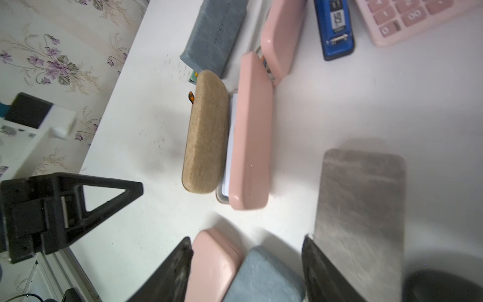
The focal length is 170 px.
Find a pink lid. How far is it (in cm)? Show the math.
Location: (249, 190)
Edges: (247, 209), (260, 59)
Span in pixels = √((260 − 247)² + (209 − 59)²) = 151 px
True span ≈ 15.6 cm
Depth = focal length × true span / span in pixels = 170 × 15.6 / 151 = 17.6 cm
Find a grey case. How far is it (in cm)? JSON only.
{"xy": [210, 44], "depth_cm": 26.6}
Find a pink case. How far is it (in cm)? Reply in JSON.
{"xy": [217, 256], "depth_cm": 20.0}
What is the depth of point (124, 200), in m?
0.20
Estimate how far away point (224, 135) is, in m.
0.24
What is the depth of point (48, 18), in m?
0.41
